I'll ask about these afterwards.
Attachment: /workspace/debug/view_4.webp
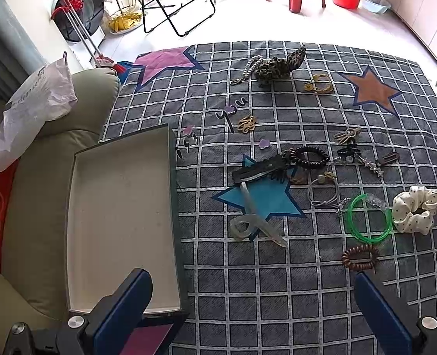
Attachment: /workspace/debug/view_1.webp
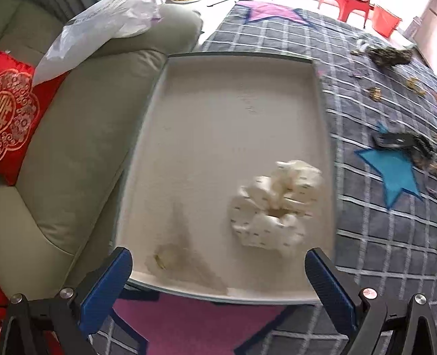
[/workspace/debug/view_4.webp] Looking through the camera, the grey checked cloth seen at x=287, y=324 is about 0.27 m away.
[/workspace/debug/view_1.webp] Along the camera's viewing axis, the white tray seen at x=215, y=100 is 0.26 m out.
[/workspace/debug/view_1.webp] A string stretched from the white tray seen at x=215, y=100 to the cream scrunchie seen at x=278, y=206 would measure 0.16 m.
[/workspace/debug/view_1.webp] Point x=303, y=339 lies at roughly 0.16 m from the camera.
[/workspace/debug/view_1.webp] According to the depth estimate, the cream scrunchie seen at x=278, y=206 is 0.18 m from the camera.
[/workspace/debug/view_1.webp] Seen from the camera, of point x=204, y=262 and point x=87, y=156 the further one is point x=87, y=156.
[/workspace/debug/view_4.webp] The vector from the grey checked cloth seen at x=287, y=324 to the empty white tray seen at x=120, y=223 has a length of 0.30 m.
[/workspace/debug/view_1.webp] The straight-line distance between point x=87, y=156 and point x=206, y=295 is 0.38 m.
